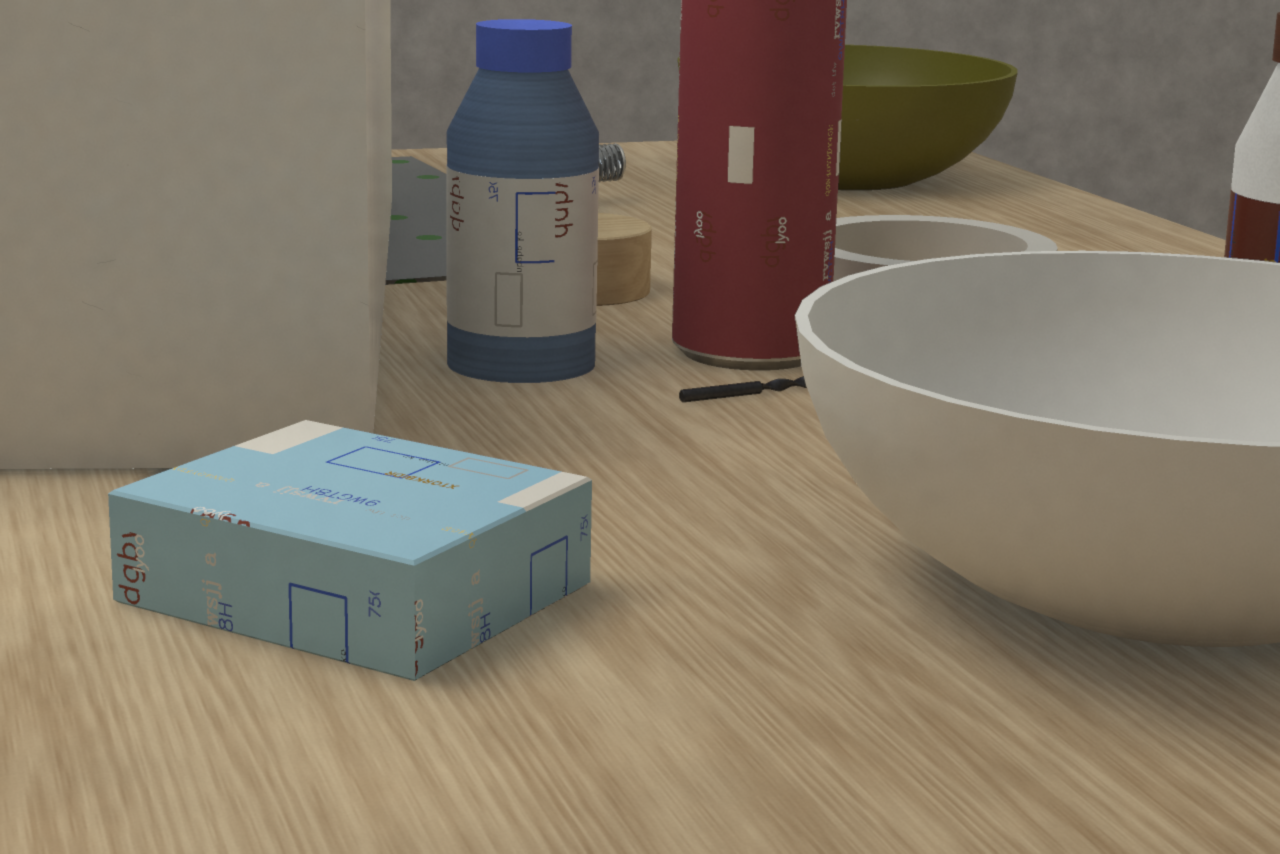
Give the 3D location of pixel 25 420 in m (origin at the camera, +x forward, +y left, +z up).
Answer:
(0.591, 0.165, 0.002)

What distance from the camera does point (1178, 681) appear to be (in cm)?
47.6

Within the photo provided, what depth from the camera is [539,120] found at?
26.70 inches

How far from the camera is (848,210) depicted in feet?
3.256

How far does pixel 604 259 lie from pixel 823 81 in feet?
0.434

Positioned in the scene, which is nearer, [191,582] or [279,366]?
[191,582]

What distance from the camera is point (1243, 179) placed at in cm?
62.7

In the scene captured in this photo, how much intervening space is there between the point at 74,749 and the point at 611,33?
341.3 centimetres

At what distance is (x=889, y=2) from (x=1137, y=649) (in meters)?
3.360

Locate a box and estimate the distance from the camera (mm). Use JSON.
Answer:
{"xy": [352, 545], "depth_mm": 467}

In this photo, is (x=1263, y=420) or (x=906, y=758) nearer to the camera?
(x=906, y=758)

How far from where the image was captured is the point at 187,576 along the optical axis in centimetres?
49.2

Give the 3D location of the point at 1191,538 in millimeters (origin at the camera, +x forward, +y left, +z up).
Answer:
(441, -110, -22)

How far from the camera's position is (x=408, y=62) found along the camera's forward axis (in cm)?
377.7

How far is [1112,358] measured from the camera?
1.974 ft

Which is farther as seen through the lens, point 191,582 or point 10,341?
point 10,341

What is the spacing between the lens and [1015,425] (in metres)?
0.444

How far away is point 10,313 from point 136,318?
33 millimetres
